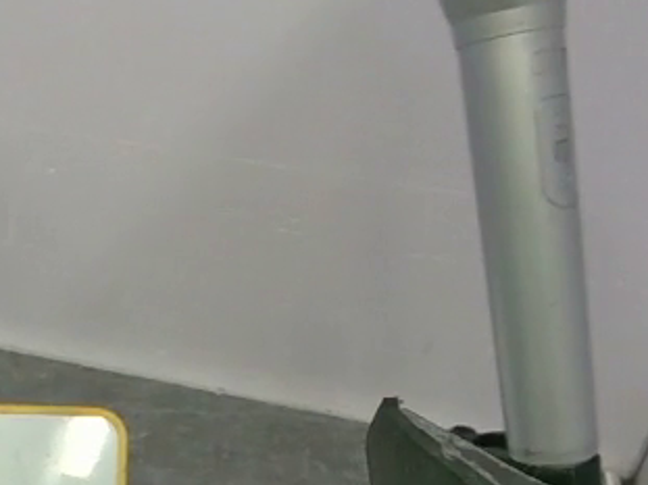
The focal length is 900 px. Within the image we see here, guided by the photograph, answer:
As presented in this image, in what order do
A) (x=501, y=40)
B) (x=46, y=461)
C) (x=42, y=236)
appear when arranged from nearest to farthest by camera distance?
1. (x=501, y=40)
2. (x=46, y=461)
3. (x=42, y=236)

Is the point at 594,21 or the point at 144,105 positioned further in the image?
the point at 144,105

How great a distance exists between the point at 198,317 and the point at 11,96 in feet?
0.901

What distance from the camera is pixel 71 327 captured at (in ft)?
2.950

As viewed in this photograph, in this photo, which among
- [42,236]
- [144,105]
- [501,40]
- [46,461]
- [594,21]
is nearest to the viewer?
[501,40]

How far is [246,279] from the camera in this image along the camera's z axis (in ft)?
2.793

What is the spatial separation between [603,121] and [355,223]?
204mm

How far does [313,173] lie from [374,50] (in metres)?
0.114

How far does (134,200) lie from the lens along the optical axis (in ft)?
2.709

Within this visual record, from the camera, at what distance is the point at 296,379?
0.894 m

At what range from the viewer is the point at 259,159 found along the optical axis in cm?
79.6

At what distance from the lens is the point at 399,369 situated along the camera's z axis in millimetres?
876

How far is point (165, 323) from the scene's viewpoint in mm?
884

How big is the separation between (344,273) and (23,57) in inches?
13.58

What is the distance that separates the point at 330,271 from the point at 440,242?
0.324ft

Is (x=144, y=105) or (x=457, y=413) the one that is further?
(x=457, y=413)

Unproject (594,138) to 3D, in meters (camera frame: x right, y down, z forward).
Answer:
(0.201, -0.077, 0.763)

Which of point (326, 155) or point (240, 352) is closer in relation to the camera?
point (326, 155)

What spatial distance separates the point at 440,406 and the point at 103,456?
0.407 metres

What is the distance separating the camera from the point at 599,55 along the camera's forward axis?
735 millimetres

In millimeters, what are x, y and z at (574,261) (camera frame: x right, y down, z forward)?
(83, 7, 336)

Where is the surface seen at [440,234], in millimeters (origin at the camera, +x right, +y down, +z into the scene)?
(94, -6, 811)

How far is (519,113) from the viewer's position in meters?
0.326
